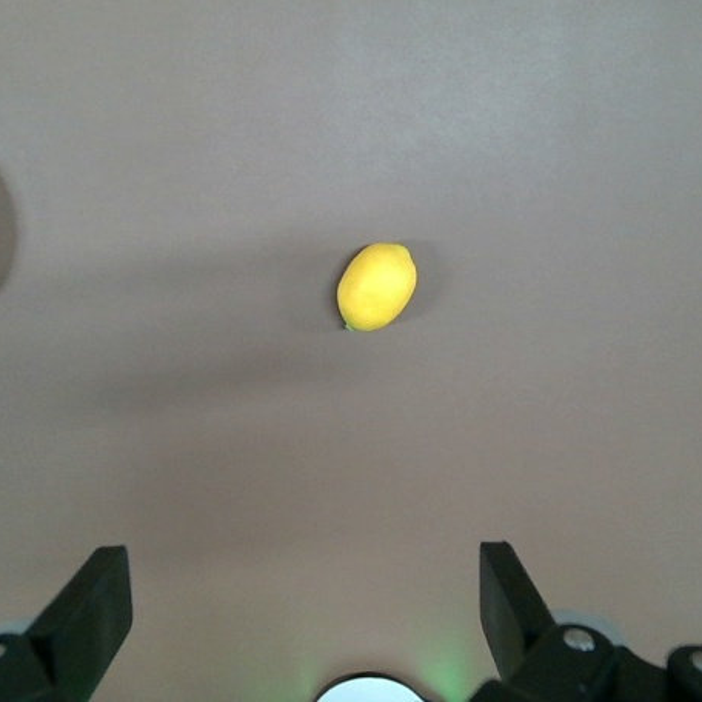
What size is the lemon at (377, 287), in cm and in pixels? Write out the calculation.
True span: about 7.6 cm
Endpoints: (377, 244), (377, 328)
Apparent span = 328 - 244 = 84 px
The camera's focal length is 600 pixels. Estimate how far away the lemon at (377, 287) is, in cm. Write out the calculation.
Depth = focal length * true span / apparent span = 600 * 7.6 / 84 = 54.3 cm
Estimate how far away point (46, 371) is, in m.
0.605
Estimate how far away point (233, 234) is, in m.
0.565
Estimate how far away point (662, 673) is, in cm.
10.1
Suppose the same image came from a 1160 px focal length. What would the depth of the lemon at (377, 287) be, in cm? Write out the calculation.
Depth = focal length * true span / apparent span = 1160 * 7.6 / 84 = 105.0 cm
